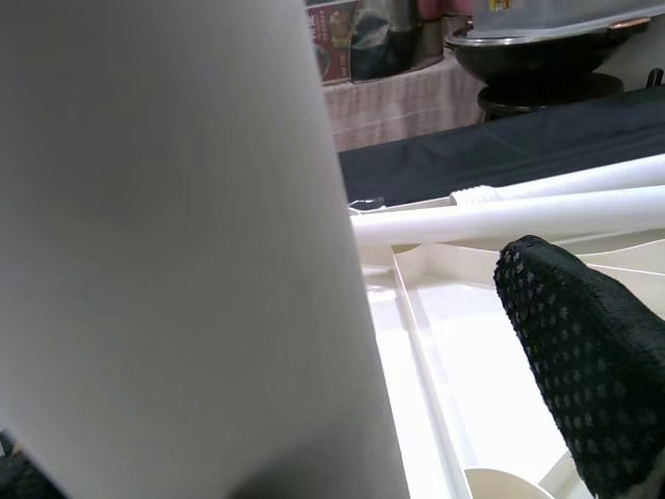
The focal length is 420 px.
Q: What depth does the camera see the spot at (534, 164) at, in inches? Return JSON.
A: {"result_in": 17.7}
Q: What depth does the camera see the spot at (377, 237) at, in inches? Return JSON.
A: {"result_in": 13.1}
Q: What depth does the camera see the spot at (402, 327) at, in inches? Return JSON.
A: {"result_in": 10.7}
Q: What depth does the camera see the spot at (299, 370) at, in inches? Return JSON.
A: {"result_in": 2.6}
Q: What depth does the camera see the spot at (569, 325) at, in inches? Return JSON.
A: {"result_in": 2.8}
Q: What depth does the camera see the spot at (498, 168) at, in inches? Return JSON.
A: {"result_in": 17.8}
